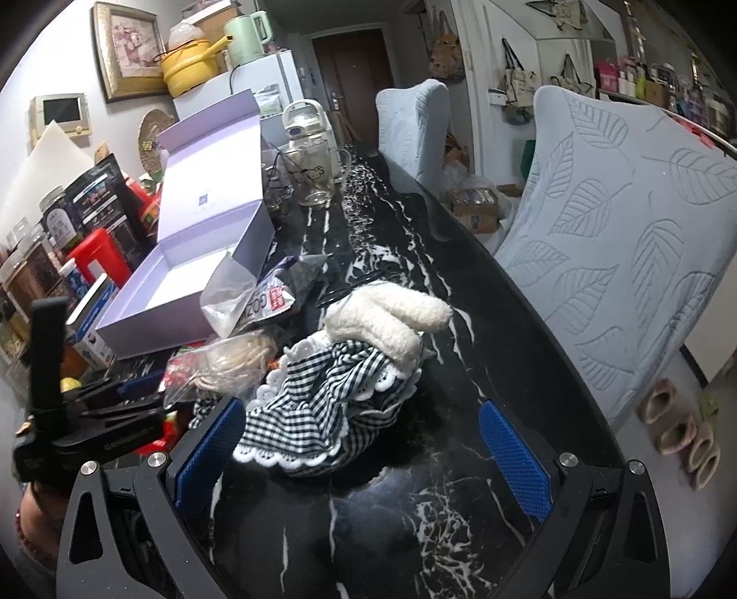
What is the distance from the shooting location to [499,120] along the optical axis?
4.801 ft

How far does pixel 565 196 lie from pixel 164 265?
0.711 m

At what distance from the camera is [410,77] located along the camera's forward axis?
250.2 centimetres

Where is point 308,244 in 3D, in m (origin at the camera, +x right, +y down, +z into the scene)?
(-0.074, -0.094, 0.372)

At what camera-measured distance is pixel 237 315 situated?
19.4 cm

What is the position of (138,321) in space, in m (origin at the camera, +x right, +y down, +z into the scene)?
(-0.249, 0.008, 0.244)

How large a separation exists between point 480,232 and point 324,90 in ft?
9.752

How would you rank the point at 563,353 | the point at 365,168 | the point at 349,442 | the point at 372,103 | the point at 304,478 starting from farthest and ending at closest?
the point at 372,103, the point at 365,168, the point at 563,353, the point at 304,478, the point at 349,442

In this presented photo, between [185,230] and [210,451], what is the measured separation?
0.449 meters

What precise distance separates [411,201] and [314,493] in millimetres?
410

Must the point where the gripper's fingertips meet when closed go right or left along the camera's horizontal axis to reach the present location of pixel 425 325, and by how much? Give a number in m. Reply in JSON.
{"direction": "right", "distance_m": 0.029}

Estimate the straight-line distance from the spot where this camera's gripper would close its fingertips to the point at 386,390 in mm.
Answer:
10

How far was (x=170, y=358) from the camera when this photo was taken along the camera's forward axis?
0.860 feet

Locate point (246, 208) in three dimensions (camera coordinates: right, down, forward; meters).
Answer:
(-0.181, -0.163, 0.393)

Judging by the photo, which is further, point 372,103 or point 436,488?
point 372,103

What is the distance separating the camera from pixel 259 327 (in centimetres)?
21.8

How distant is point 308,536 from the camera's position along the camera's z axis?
0.411 ft

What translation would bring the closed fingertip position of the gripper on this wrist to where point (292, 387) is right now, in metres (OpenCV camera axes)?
(-0.040, 0.003, 0.019)

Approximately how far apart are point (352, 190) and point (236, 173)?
0.220 meters

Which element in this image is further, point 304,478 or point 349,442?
point 304,478

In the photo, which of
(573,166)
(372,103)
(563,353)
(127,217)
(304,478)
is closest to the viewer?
(304,478)

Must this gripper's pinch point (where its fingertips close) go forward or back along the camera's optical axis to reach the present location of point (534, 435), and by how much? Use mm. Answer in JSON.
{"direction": "back", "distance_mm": 54}

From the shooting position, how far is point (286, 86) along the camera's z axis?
2.605 ft

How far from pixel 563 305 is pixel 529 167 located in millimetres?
1783

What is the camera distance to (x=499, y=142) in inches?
62.47

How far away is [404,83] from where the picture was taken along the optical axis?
2710mm

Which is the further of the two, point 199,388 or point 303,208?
point 303,208
